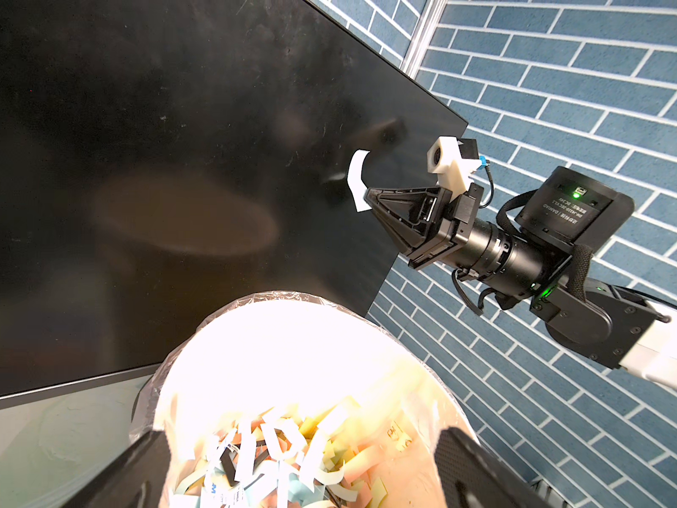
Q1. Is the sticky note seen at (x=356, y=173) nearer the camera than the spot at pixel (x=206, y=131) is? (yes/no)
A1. No

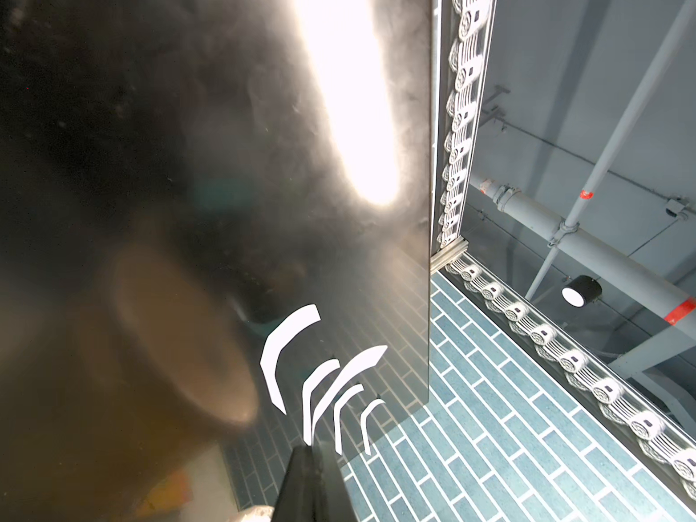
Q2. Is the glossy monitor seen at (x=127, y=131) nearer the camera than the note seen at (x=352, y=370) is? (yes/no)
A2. Yes

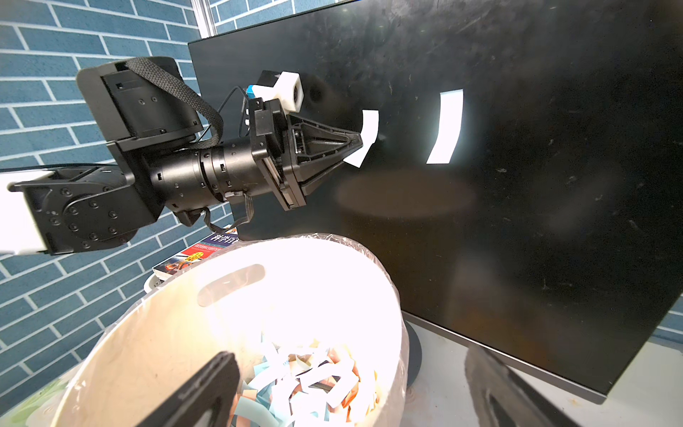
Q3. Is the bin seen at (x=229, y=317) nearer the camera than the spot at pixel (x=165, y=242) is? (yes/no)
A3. Yes

